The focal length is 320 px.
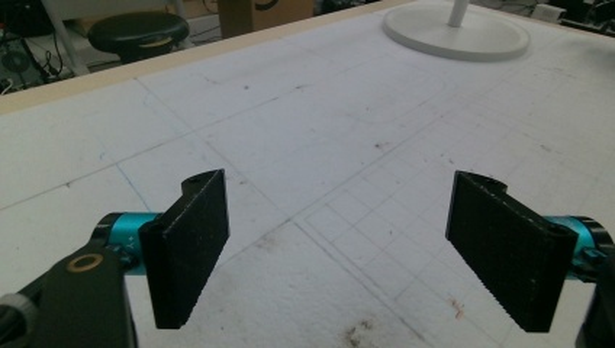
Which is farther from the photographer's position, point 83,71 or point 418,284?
point 83,71

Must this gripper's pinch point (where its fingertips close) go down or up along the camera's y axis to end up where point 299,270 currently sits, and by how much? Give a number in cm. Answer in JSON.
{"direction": "down", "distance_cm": 4.6}

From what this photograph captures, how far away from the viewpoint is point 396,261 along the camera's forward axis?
0.594 feet

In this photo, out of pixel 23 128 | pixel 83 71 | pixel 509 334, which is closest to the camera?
pixel 509 334

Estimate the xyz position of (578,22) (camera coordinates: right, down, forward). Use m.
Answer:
(2.316, -1.301, 2.683)

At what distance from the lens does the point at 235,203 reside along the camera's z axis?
0.210m

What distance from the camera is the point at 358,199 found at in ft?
0.711

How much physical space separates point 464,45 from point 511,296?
1.392ft

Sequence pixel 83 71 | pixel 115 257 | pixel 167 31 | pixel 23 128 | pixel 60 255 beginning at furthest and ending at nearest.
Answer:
pixel 83 71
pixel 167 31
pixel 23 128
pixel 60 255
pixel 115 257

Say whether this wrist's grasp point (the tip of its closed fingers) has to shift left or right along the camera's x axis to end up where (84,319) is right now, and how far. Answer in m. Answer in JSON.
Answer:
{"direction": "left", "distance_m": 0.044}

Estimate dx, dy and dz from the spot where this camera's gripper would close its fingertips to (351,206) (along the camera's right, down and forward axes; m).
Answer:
(0.020, 0.014, 0.098)

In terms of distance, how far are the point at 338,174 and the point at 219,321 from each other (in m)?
0.127

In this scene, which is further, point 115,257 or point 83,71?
point 83,71

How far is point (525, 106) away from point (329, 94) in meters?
0.201

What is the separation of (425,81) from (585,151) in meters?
0.160

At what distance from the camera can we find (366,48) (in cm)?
42.3

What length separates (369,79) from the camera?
35.5 cm

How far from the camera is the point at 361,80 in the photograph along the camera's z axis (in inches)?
13.86

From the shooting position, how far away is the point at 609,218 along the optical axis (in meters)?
0.211

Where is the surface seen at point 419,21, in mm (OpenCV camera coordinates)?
(174, -237, 485)

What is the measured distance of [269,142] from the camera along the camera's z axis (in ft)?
0.854

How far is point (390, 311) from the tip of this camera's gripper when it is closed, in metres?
0.084

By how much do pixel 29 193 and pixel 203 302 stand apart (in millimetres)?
153

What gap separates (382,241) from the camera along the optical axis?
0.628 ft

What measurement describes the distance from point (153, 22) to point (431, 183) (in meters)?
1.147

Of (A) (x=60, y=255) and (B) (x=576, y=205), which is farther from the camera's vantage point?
(B) (x=576, y=205)

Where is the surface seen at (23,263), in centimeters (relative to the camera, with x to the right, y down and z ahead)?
(-15.6, 4.9, 17.2)
